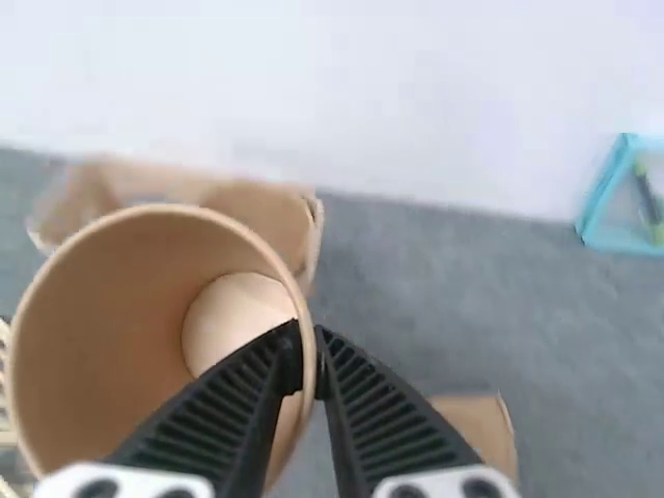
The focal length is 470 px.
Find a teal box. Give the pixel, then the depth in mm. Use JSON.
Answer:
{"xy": [627, 197], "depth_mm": 470}

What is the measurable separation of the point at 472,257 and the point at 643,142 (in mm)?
184

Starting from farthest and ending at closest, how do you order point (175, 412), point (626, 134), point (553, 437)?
point (626, 134) → point (553, 437) → point (175, 412)

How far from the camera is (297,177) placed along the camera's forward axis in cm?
49.6

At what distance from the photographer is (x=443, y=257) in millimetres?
465

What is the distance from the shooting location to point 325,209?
19.21 inches

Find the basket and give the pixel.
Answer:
[259, 213]

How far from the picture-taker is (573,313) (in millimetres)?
443

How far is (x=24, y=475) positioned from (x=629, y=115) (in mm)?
549

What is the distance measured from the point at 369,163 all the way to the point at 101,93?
0.262 meters

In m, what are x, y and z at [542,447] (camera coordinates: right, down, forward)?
(0.154, 0.153, 0.363)

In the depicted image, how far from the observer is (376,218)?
19.17 inches

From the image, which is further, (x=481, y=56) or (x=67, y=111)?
(x=67, y=111)

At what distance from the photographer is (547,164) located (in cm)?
46.0

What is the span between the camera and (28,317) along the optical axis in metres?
0.134

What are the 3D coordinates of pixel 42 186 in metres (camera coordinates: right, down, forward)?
(-0.301, -0.063, 0.469)

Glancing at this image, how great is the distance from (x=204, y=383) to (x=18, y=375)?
70mm

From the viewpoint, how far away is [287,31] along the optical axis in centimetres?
38.1

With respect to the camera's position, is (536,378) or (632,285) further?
(632,285)
